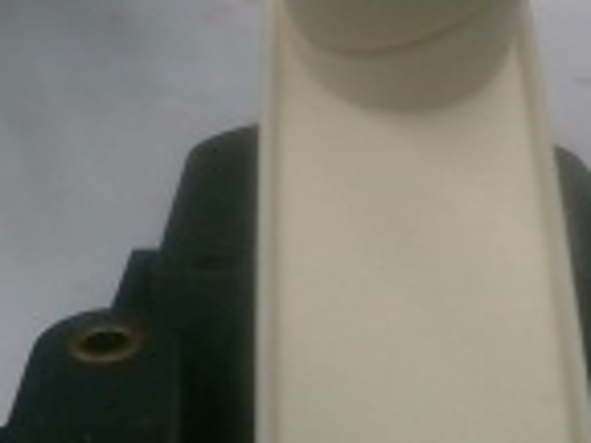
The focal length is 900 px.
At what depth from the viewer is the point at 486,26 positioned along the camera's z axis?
0.286 ft

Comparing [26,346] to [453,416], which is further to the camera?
[26,346]

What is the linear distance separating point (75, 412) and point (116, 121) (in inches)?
8.39

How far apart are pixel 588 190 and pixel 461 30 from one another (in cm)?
2.2

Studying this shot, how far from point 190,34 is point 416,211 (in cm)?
22.1

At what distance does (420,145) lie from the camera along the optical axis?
0.289 ft

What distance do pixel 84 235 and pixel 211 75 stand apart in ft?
0.222

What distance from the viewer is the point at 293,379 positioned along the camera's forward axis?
3.01 inches

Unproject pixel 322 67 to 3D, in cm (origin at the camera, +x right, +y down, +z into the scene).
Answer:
(0.3, -1.6, 9.2)

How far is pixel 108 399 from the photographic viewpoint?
66 millimetres

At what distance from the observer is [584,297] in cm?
8.1

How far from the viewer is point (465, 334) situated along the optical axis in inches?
3.07

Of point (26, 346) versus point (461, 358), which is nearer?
point (461, 358)

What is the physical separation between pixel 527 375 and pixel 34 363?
0.040 meters

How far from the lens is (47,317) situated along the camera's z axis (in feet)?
0.750

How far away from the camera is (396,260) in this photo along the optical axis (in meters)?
0.082

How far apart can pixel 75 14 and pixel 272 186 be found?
0.240 meters

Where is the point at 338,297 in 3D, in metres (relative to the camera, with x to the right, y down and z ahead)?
(0.004, 0.007, 0.080)

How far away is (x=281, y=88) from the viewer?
9.2 cm

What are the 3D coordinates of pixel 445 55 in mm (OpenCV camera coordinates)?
(15, -17, 88)
